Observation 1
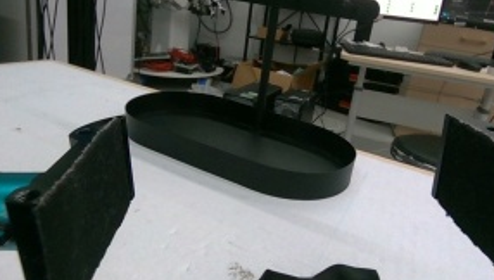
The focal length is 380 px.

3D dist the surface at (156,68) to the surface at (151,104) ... 266 centimetres
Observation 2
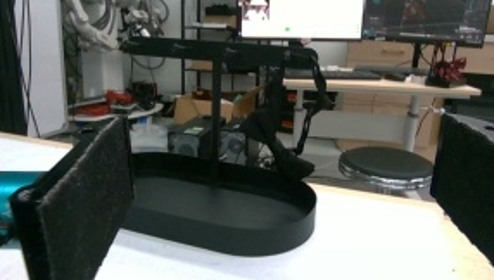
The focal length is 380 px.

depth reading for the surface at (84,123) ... 289 centimetres
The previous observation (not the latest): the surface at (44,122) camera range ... 46 centimetres
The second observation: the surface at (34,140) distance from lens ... 68 centimetres
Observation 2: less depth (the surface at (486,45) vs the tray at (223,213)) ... the tray at (223,213)
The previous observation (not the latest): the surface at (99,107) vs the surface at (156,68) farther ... the surface at (156,68)
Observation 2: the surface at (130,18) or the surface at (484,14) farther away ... the surface at (130,18)
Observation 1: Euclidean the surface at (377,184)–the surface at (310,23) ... 314 centimetres
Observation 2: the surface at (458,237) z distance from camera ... 41 centimetres
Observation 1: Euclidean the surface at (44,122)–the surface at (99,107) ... 9 centimetres
